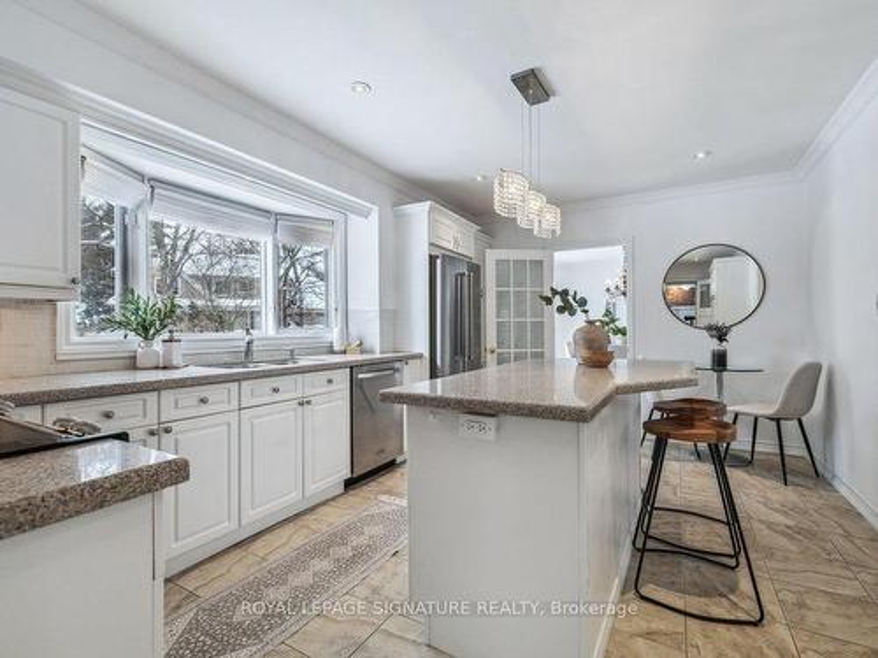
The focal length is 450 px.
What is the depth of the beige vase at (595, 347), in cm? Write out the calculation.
Endpoints: (593, 319), (593, 368)
Actual span ≈ 26.1 cm
Apparent span = 368 − 319 = 49 px
Distance = focal length × actual span ÷ apparent span = 450 × 26.1 ÷ 49 = 239.7 cm
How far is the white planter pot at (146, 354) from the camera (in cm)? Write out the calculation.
Endpoints: (148, 340), (148, 369)
Actual span ≈ 15.4 cm
Apparent span = 369 − 340 = 29 px
Distance = focal length × actual span ÷ apparent span = 450 × 15.4 ÷ 29 = 239.0 cm
